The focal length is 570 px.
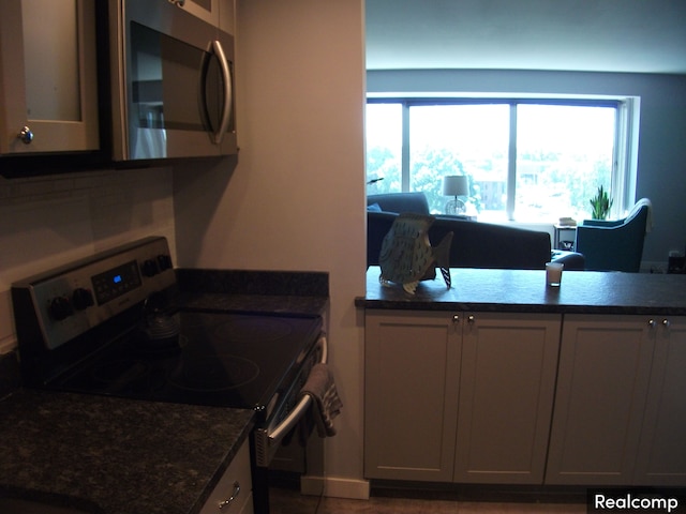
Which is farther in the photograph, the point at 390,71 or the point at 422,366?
the point at 390,71

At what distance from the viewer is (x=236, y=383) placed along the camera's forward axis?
1.39 meters

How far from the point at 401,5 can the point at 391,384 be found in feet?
8.62

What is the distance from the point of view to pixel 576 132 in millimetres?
7109

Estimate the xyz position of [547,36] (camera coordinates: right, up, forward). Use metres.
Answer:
(1.67, 1.80, 4.69)

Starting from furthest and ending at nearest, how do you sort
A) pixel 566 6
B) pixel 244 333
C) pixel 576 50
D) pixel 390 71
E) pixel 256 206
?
pixel 390 71, pixel 576 50, pixel 566 6, pixel 256 206, pixel 244 333

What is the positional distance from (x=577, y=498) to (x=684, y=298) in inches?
35.4

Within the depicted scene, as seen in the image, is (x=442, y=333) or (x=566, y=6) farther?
(x=566, y=6)

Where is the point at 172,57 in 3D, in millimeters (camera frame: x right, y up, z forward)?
(-432, 506, 1452)

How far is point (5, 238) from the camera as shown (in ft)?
4.32

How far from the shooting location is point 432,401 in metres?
2.19

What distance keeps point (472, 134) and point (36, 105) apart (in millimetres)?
6582

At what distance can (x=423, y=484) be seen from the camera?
7.72ft

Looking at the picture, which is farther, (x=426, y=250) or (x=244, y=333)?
(x=426, y=250)

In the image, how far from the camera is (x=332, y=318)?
85.0 inches

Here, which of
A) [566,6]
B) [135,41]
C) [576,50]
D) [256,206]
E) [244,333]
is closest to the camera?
[135,41]

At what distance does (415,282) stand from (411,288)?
1.2 inches

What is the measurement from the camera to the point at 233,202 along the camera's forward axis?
2121mm

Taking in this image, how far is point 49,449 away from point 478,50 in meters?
5.21

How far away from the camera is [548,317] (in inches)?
81.0

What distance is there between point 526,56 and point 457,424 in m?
4.51

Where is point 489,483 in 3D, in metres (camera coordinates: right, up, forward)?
(0.58, -0.89, 2.26)

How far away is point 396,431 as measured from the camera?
224 cm
